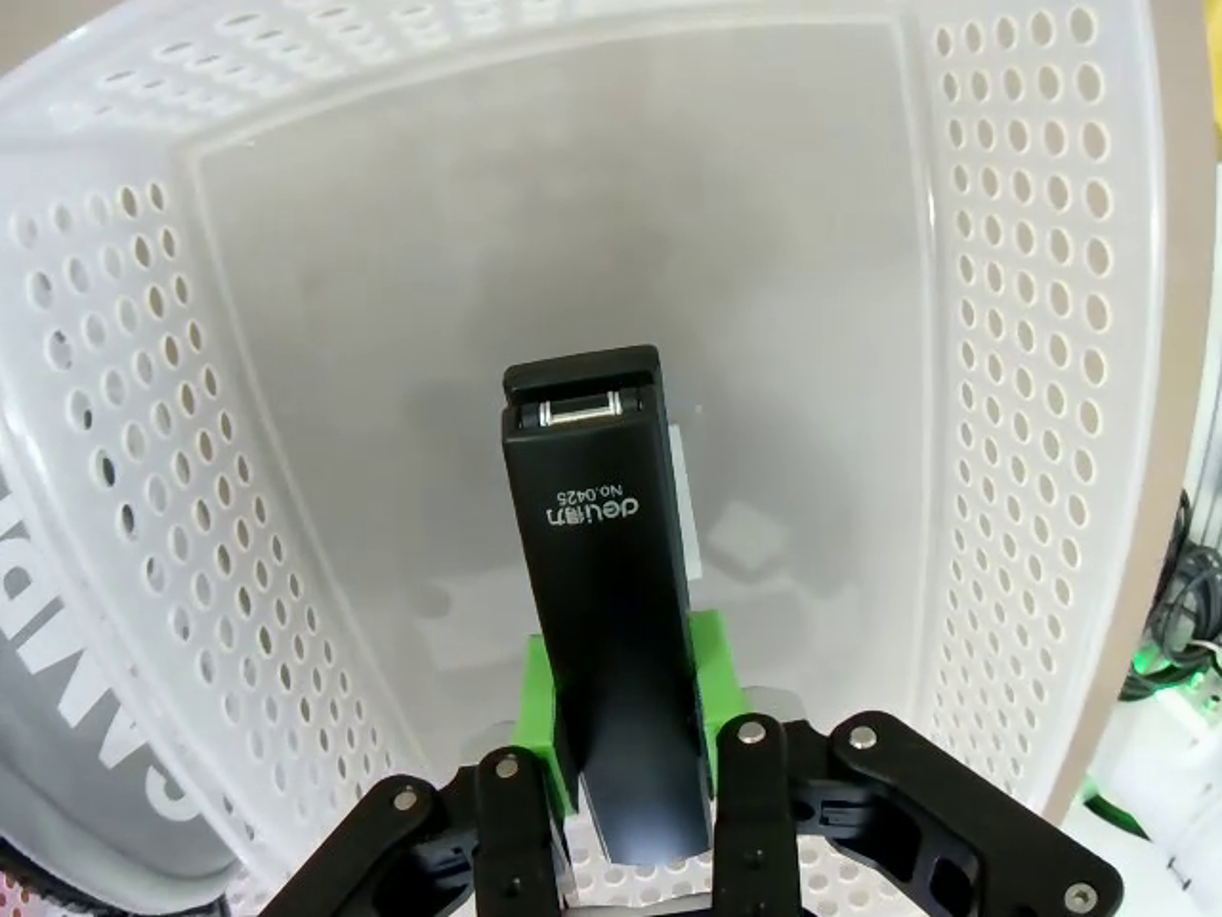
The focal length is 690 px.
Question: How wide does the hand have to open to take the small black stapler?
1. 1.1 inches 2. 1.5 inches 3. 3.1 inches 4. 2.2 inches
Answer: 1

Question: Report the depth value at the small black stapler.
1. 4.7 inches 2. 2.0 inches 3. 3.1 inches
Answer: 1

